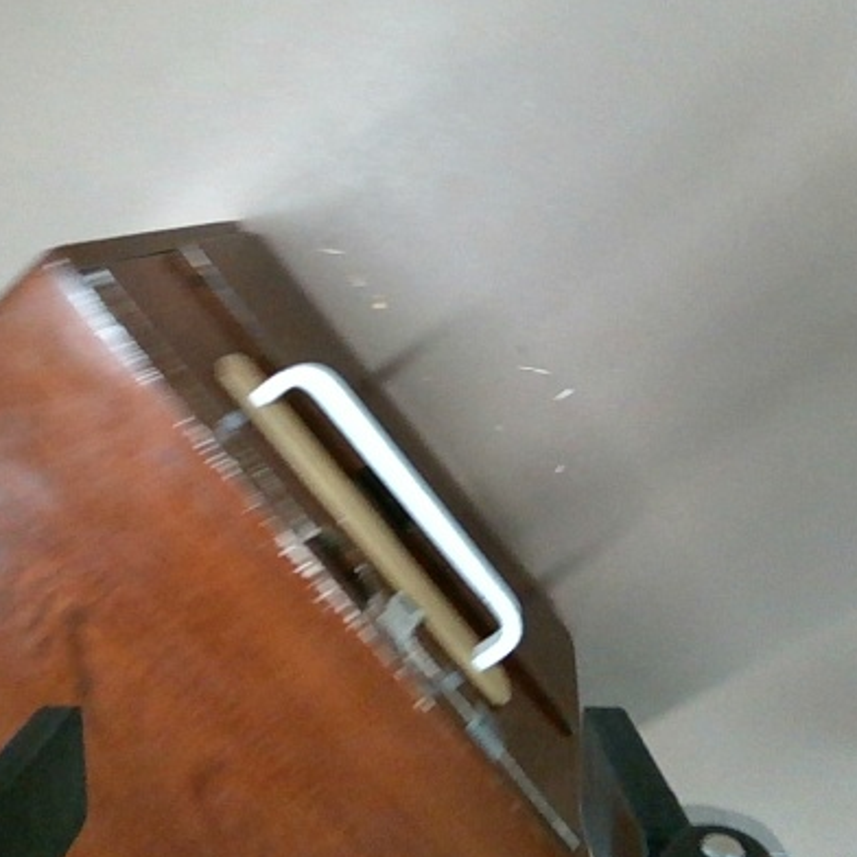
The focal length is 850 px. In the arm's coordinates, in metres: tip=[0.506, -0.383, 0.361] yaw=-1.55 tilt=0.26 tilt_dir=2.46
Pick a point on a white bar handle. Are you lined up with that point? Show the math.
White bar handle: at (309, 377)
Where the gripper would land: (472, 338)
Error right in the image ~ -0.060 m
Error up in the image ~ 0.015 m (as if seen from straight overhead; perspective puts the point's pixel below the landing spot)
Image right, in the arm's axes = (cos(yaw), sin(yaw)) = (cos(-1.55), sin(-1.55)) = (0.021, -1.000)
Image up, in the arm's axes = (-sin(yaw), cos(yaw)) = (1.000, 0.021)
Move = error right * image right + error up * image up = -0.060 * (0.021, -1.000) + 0.015 * (1.000, 0.021) = (0.014, 0.060) m
Target = tip + move = (0.506, -0.383) + (0.014, 0.060) = (0.520, -0.323) m
Length of the move = sqrt(0.014**2 + 0.060**2) = 0.062 m
Lined up (within 0.02 m)? 0.062 >= 0.02, so no
